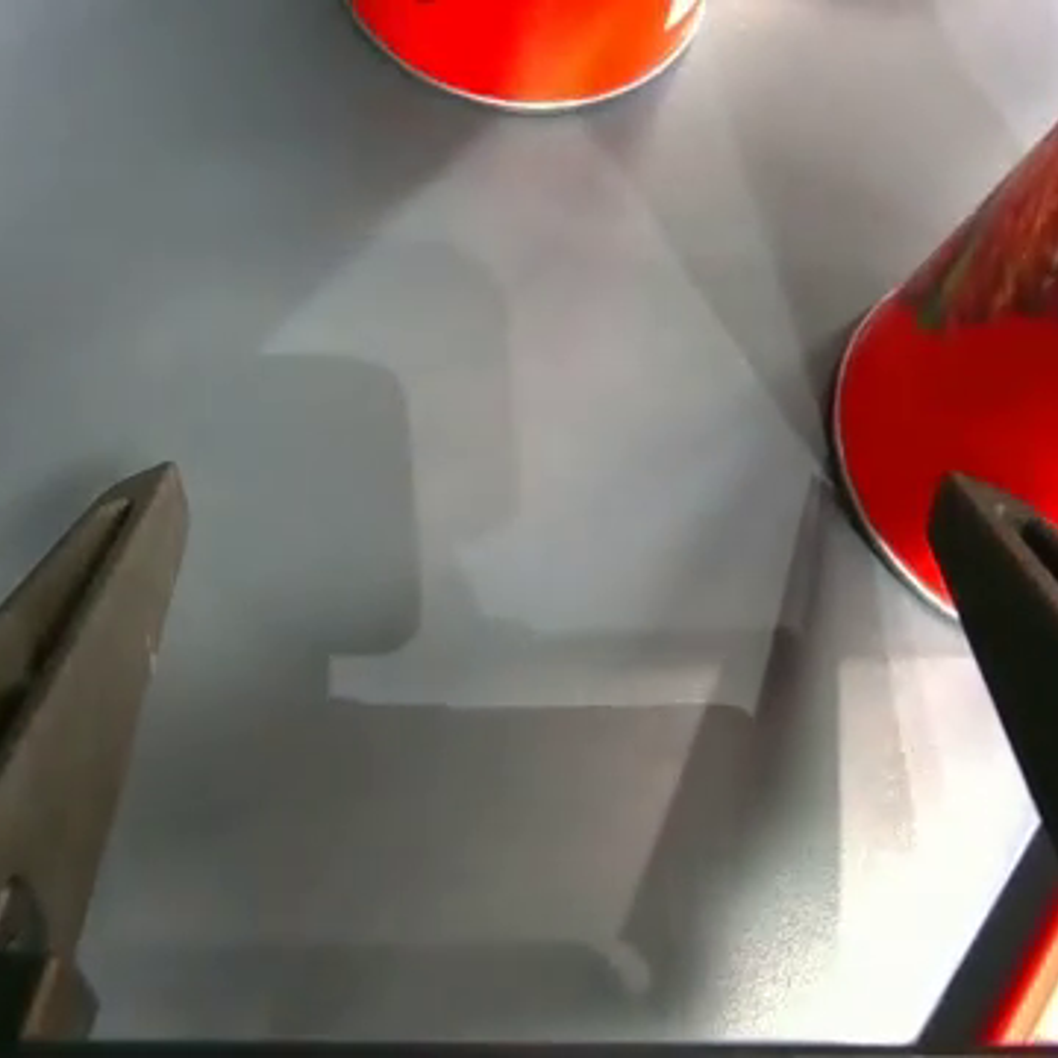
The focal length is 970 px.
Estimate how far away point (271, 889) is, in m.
0.13
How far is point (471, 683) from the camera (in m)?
0.14
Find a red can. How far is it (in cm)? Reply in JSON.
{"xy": [515, 54], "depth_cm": 15.1}
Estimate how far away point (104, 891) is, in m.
0.12
